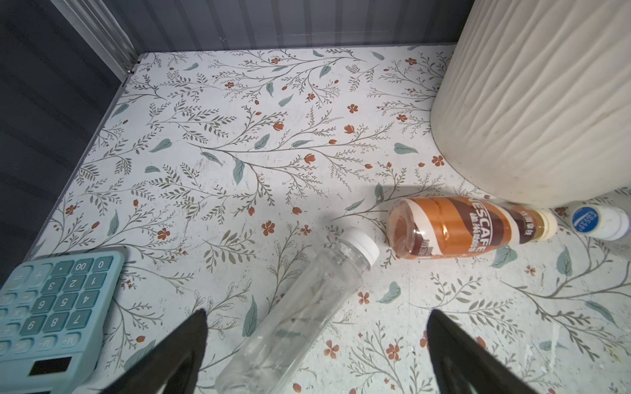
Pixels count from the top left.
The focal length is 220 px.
> In this image, is the brown-labelled bottle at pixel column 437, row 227 less than 20cm from the tips of the fingers? Answer in JSON.
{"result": true}
> Which of the white cap at pixel column 353, row 235 and the calculator has the smaller distance to the fingertips? Answer in JSON.
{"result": "white cap"}
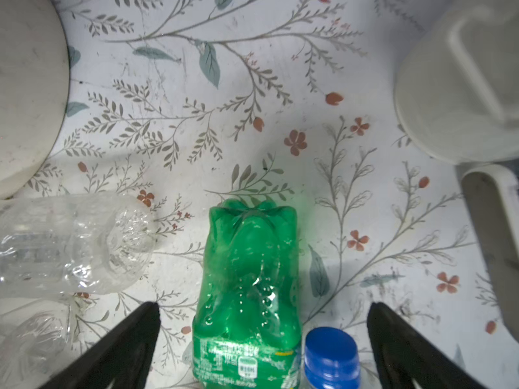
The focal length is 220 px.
> In this image, is the green bottle less than 1.4cm from the tips of the fingers? Answer in JSON.
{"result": false}
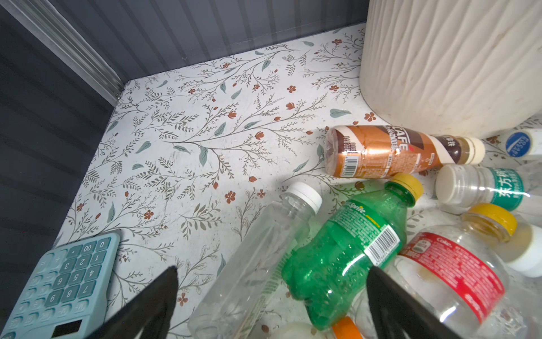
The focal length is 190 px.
> In this image, is the teal calculator less than 70cm from the tips of the fingers? Answer in JSON.
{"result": true}
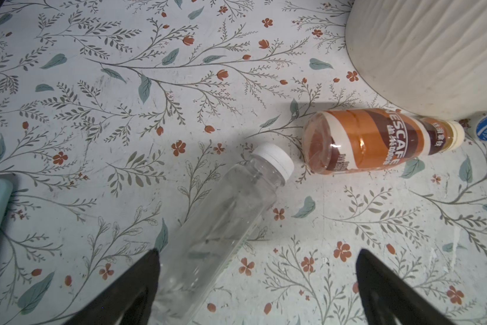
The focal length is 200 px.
> In this image, is the white cap at pixel column 269, row 151 less than 4cm from the tips of the fingers? Answer in JSON.
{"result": false}
